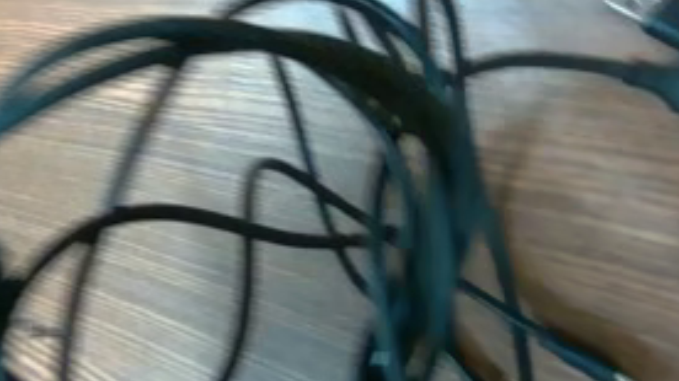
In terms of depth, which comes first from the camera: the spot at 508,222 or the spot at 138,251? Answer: the spot at 508,222
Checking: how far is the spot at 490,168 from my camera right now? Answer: roughly 253 millimetres
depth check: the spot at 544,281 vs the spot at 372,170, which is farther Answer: the spot at 372,170
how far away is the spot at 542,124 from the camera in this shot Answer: roughly 245 millimetres
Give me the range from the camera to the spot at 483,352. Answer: roughly 249 millimetres
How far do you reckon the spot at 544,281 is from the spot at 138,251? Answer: roughly 182 millimetres
